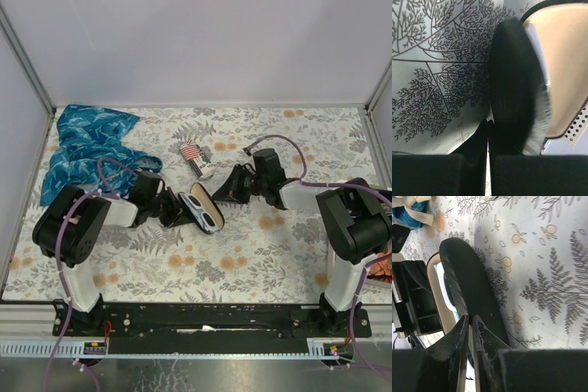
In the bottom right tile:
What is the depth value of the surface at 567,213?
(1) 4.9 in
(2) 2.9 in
1
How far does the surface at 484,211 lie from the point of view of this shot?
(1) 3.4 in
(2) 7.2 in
2
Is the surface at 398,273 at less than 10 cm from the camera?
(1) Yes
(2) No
2
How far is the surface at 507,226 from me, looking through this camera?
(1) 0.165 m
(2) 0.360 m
1
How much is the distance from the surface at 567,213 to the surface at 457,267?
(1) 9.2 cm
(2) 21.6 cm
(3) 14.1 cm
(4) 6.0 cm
1
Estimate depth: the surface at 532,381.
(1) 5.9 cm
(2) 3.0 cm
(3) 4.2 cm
2
